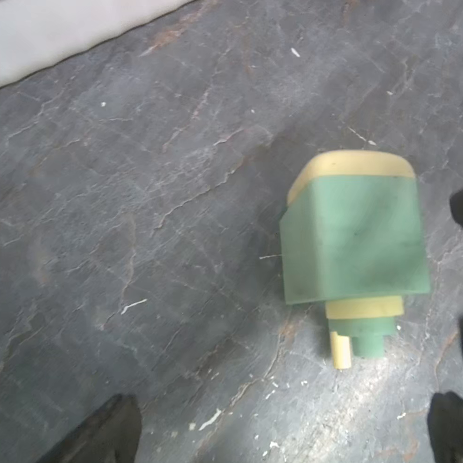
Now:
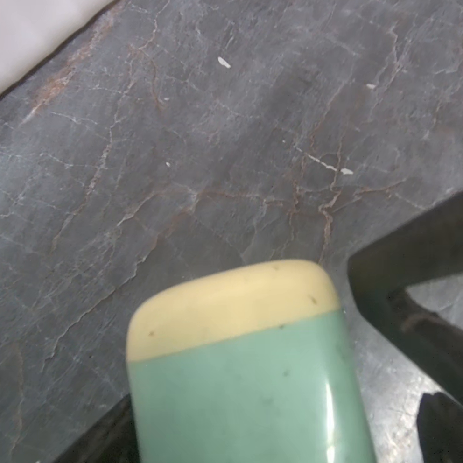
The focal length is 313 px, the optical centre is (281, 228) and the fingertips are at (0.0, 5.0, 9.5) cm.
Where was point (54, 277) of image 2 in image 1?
[163, 171]
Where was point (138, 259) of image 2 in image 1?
[228, 171]
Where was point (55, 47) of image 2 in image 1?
[176, 7]
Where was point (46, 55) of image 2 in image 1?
[169, 11]
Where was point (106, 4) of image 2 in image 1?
out of view
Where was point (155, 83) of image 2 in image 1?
[245, 53]
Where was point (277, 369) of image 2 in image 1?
[392, 194]
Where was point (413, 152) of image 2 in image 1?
[412, 140]
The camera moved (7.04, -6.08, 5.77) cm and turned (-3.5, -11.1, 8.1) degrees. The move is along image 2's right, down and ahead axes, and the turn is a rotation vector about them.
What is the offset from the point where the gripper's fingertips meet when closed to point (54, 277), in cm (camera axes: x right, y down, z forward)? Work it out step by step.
In image 1: (163, 171)
Lens distortion: small
Without the rotation = (163, 171) rotated by (3.5, 11.1, -8.1) degrees = (219, 167)
Disparity in x = 219 - 54 = 165 px
Pixels from centre = 219 - 281 = -62 px
Depth = (focal length * move right - pixels from centre * move ahead) / disparity = (313 * 7.04 - (-62) * 5.77) / 165 = (2203.52 - (-357.74)) / 165 = 2561.26 / 165 = 15.5 cm
Right of the camera = (x - centre x) * depth / focal length = (54 - 281) * 15.5 / 313 = -11.2 cm
Down from the camera = (y - centre y) * depth / focal length = (277 - 228) * 15.5 / 313 = 2.4 cm
Offset = (right, down, depth) - fingertips = (-11.2, 2.4, 15.5) - (0.0, 5.0, 9.5) = (-11.2, -2.6, 6.0) cm
Between the fingers? no
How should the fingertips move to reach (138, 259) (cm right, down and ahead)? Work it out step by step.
In image 1: (228, 171)
Lens distortion: small
Without the rotation = (228, 171) rotated by (3.5, 11.1, -8.1) degrees = (280, 156)
Disparity in x = 280 - 138 = 142 px
Pixels from centre = 280 - 281 = -1 px
Depth = (focal length * move right - pixels from centre * move ahead) / disparity = (313 * 7.04 - (-1) * 5.77) / 142 = (2203.52 - (-5.77)) / 142 = 2209.29 / 142 = 15.6 cm
Right of the camera = (x - centre x) * depth / focal length = (138 - 281) * 15.6 / 313 = -7.1 cm
Down from the camera = (y - centre y) * depth / focal length = (259 - 228) * 15.6 / 313 = 1.5 cm
Offset = (right, down, depth) - fingertips = (-7.1, 1.5, 15.6) - (0.0, 5.0, 9.5) = (-7.1, -3.5, 6.1) cm
Between the fingers? no
